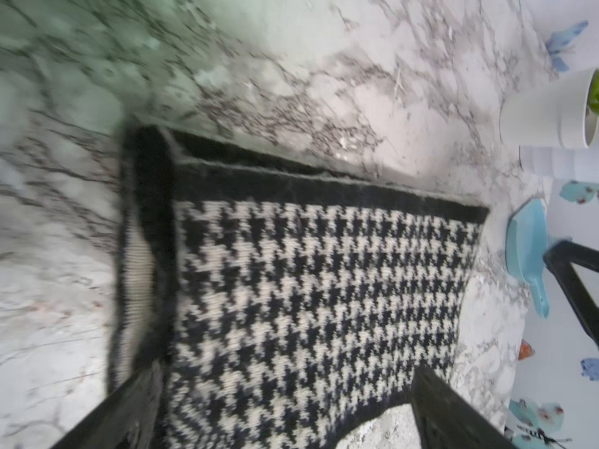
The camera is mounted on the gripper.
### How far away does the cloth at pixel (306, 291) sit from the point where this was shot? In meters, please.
about 0.19 meters

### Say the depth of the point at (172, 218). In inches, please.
about 6 inches

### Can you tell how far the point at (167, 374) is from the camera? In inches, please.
about 5 inches

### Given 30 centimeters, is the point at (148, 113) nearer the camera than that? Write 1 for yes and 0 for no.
1

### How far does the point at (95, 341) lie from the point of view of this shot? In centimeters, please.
about 14 centimeters

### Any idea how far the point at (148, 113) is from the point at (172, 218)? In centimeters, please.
about 5 centimeters

